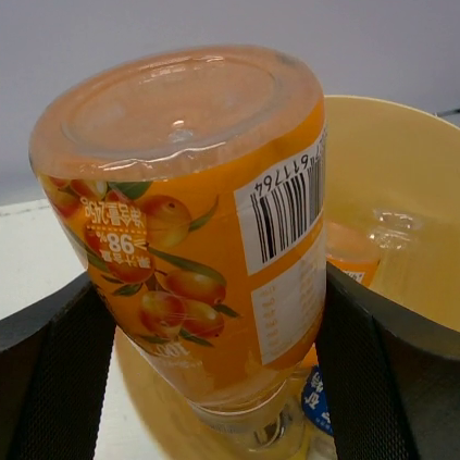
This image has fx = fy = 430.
Operator: What distance lies between the stubby orange bottle seen at (189, 209) and the tips of the gripper in centimeters? A rough figure will do. Reply in plain English.
Robot: 7 centimetres.
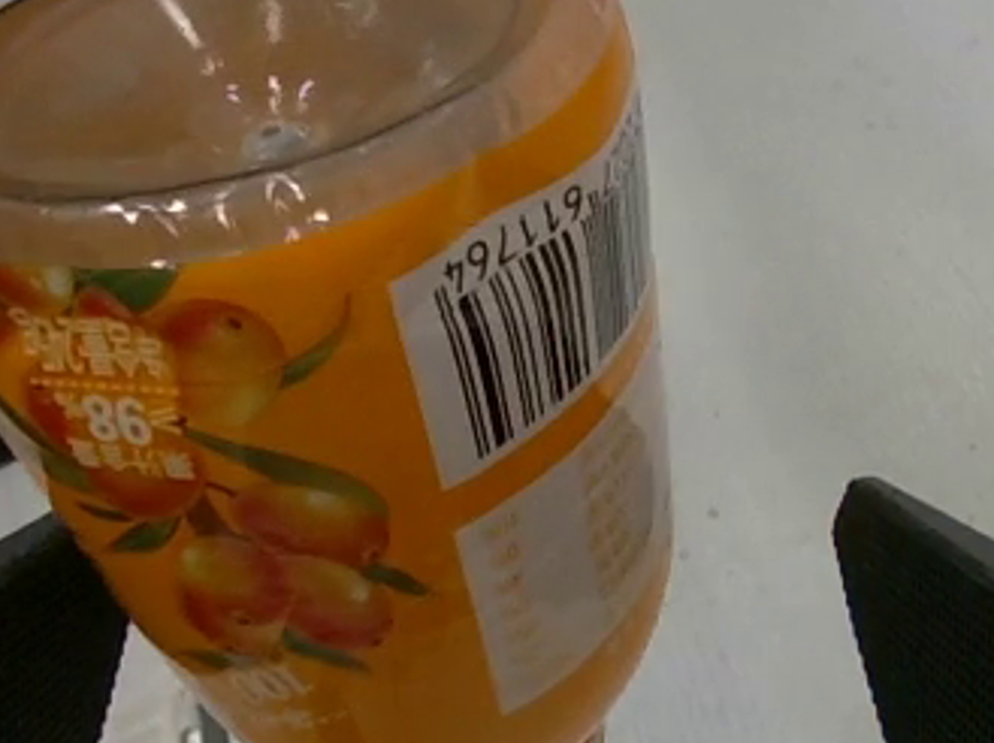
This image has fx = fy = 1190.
Operator: What distance lies between the bottle seen at (312, 379) and the tips of the gripper in centimeters? A rough figure will do. Reply in plain English.
Robot: 7 centimetres.
